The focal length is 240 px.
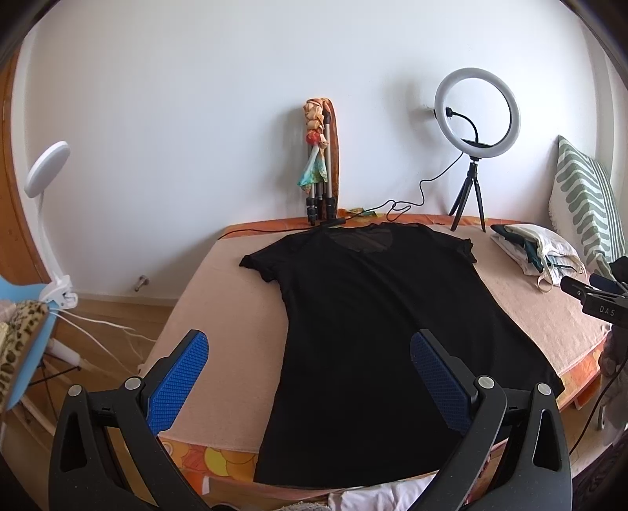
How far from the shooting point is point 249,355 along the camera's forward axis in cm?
30.8

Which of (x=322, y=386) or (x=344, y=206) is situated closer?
(x=322, y=386)

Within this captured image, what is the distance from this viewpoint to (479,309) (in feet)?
1.074

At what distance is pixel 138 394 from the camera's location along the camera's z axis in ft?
0.189

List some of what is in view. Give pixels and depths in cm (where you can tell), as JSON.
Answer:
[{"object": "black T-shirt", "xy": [376, 314], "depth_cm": 34.7}, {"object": "beige blanket", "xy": [235, 314], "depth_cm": 37.9}, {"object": "clip lamp", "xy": [39, 194]}]

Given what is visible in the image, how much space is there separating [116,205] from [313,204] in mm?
747

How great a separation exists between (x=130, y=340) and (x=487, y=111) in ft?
5.247

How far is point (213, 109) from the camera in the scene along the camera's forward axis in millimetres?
535

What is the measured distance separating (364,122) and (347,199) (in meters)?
0.229

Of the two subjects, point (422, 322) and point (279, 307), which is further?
point (279, 307)

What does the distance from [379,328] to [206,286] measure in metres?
0.334

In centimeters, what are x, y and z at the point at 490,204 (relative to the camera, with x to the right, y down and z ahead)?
(64.2, -20.0, 66.4)

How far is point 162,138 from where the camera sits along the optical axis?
22.30 inches

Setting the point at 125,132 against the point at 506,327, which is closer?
the point at 506,327

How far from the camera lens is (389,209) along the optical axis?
27.25 inches

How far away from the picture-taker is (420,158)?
1.975 feet

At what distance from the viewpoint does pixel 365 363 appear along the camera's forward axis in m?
0.278

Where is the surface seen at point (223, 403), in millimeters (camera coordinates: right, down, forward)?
(-105, 174, 244)
